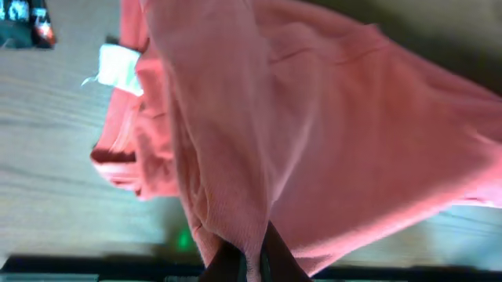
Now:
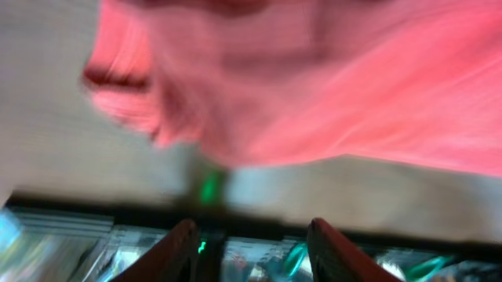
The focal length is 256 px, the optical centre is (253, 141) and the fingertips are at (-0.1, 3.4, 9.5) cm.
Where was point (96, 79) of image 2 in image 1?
[99, 158]
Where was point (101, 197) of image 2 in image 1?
[91, 252]
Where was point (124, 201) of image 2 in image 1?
[111, 253]
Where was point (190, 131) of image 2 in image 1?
[164, 187]
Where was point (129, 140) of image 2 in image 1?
[119, 197]
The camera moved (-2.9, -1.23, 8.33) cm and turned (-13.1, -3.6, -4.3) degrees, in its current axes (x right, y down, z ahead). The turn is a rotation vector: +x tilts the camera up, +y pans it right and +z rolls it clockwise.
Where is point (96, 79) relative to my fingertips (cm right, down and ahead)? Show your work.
In image 1: (99, 158)
Lens distortion: small
Without the rotation = (99, 158) rotated by (13.1, 3.6, 4.3) degrees = (119, 89)
Parallax in x = 119 - 96 = 23 px
Pixels from centre = 119 - 253 = -134 px
Depth = (focal length * move right - pixels from centre * move ahead) / parallax = (256 * (-2.9) - (-134) * 8.33) / 23 = (-742.4 - (-1116.22)) / 23 = 373.82 / 23 = 16.3 cm
Right of the camera = (x - centre x) * depth / focal length = (96 - 253) * 16.3 / 256 = -10.0 cm
Down from the camera = (y - centre y) * depth / focal length = (79 - 141) * 16.3 / 256 = -3.9 cm
Offset = (right, down, depth) - fingertips = (-10.0, -3.9, 16.3) - (-0.1, 3.4, 9.5) = (-9.9, -7.3, 6.8) cm
Between the fingers? no
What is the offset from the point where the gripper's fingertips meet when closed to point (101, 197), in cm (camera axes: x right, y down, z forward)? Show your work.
In image 1: (91, 252)
Lens distortion: small
Without the rotation = (91, 252) rotated by (13.1, 3.6, 4.3) degrees = (117, 175)
Parallax in y = 175 - 197 = -22 px
Pixels from centre = 175 - 141 = 34 px
Depth = (focal length * move down - pixels from centre * move ahead) / parallax = (256 * (-1.23) - 34 * 8.33) / (-22) = (-314.88 - 283.22) / (-22) = -598.1 / (-22) = 27.2 cm
Right of the camera: about -16.3 cm
Down from the camera: about 6.1 cm
Offset = (right, down, depth) - fingertips = (-16.3, 6.1, 27.2) - (-0.1, 3.4, 9.5) = (-16.2, 2.7, 17.7) cm
Between the fingers? no
